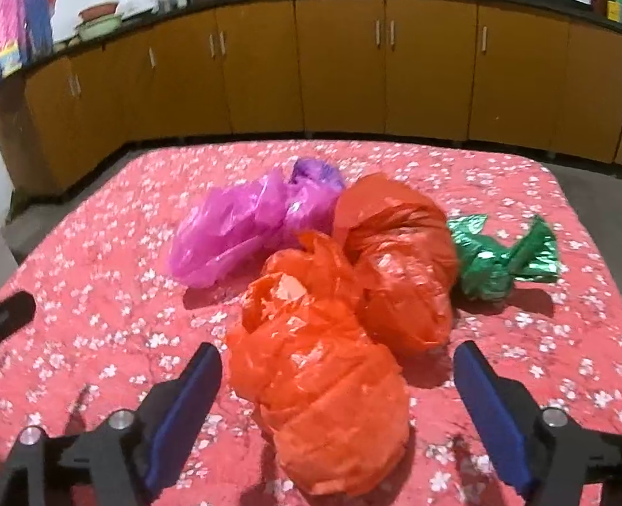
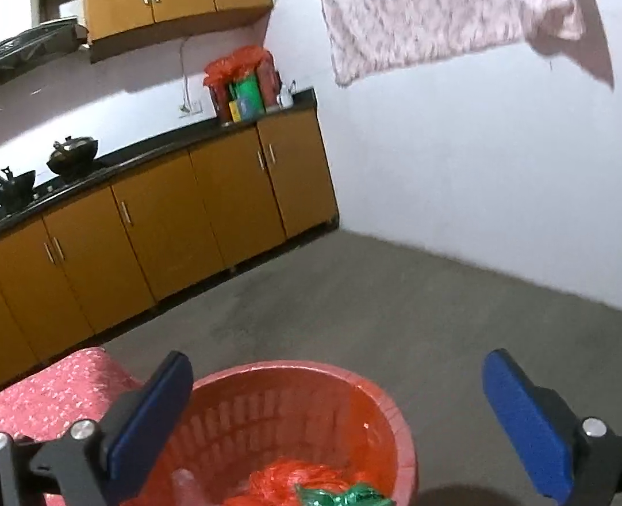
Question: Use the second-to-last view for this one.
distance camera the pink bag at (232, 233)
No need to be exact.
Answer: around 22 cm

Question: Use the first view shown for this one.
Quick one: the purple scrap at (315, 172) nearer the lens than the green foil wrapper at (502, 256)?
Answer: no

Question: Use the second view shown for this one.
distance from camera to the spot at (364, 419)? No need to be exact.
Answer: around 31 cm

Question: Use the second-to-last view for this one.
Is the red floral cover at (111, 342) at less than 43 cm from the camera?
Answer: yes

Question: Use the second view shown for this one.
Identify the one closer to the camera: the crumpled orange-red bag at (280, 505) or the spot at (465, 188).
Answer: the crumpled orange-red bag at (280, 505)

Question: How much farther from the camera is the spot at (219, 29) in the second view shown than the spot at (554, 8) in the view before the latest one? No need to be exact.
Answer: 105 cm

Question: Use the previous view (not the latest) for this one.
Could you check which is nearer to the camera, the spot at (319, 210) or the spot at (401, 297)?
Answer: the spot at (401, 297)

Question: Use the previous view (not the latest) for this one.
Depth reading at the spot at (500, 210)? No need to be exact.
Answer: around 27 cm

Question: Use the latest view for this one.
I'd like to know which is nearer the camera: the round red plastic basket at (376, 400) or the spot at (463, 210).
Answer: the round red plastic basket at (376, 400)

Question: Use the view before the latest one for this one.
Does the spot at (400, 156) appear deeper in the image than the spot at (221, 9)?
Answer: no

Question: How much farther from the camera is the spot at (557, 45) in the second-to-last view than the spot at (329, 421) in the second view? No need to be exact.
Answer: 63 cm

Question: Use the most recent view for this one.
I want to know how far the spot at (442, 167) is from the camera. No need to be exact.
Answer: around 133 cm

